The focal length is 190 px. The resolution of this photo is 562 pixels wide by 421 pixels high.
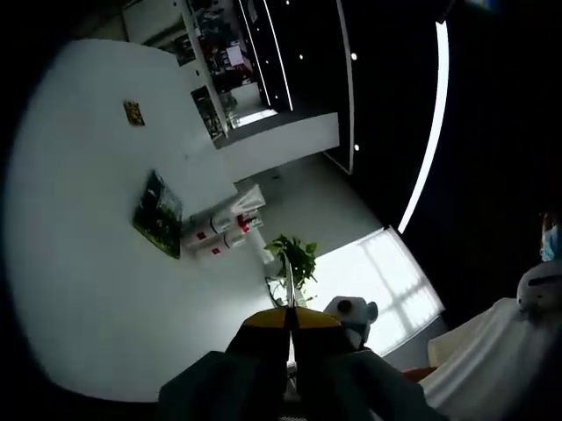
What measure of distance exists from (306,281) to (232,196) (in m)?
0.945

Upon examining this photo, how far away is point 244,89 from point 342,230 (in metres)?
4.670

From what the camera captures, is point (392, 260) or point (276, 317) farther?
point (392, 260)

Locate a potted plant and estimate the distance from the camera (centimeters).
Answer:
(294,254), 117.1 centimeters

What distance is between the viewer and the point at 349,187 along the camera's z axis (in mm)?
3313

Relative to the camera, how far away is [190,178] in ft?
1.542

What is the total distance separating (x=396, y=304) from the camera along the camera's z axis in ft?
6.768

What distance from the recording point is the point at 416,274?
223.4cm

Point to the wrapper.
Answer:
[133, 112]

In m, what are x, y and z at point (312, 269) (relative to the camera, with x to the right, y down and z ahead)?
(0.150, 0.316, 1.198)

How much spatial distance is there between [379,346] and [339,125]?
3462 millimetres

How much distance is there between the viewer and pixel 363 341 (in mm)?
204

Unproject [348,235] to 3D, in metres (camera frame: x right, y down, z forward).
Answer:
(0.910, 0.210, 2.779)

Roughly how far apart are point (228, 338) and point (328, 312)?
9.10 inches

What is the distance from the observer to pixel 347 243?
2702mm

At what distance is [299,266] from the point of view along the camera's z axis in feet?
3.788

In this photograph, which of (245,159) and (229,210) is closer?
(229,210)

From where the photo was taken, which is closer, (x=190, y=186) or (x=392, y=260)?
(x=190, y=186)

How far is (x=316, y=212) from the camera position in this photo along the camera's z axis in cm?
306.4
